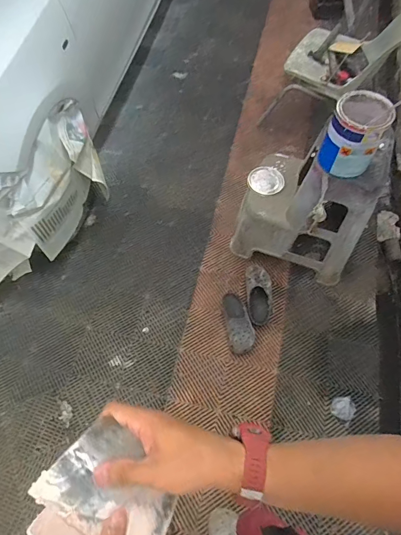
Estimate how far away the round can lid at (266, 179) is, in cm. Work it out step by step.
Edges: (247, 181), (285, 181)
True size ≈ 16.6 cm
Size in pixels = 285 - 247 = 38 px
Focal length ≈ 380 px
Depth = focal length × true size / size in pixels = 380 × 16.6 / 38 = 166.0 cm
